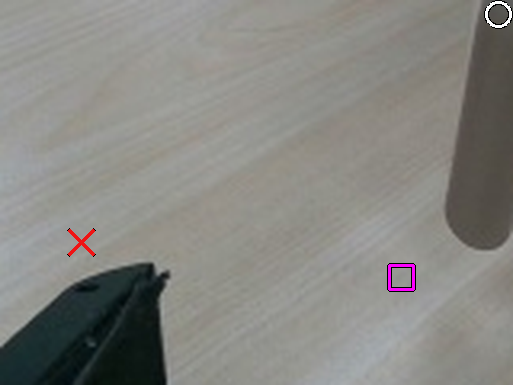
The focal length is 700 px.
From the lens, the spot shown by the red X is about 20.9 cm away.
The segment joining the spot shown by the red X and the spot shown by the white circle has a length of 13.2 cm.
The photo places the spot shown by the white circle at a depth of 13.1 cm.
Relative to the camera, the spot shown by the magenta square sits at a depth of 18.8 cm.
